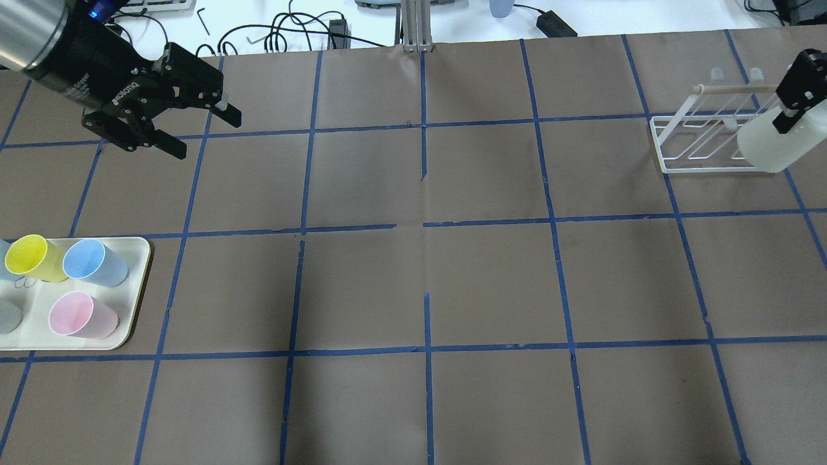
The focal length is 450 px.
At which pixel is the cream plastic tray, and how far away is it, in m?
(35, 298), 0.864 m
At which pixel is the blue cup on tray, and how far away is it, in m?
(92, 260), 0.849 m
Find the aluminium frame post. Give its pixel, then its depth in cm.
(417, 14), 97.1 cm
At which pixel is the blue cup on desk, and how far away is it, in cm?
(499, 8), 117.9 cm
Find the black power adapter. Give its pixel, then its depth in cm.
(548, 22), 116.3 cm
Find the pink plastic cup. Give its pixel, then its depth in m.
(75, 313), 0.805 m
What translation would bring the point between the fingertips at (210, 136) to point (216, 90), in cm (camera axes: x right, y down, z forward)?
3.9, -3.0, -7.4
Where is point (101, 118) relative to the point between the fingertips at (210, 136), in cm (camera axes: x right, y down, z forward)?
-9.0, -0.7, -5.4
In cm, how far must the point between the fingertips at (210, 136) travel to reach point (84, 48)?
15.6
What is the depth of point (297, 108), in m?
1.023
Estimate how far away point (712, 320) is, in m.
0.778
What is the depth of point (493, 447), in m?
0.715
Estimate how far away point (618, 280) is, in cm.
81.6
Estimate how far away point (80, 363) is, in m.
0.805
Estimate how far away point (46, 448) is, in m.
0.749
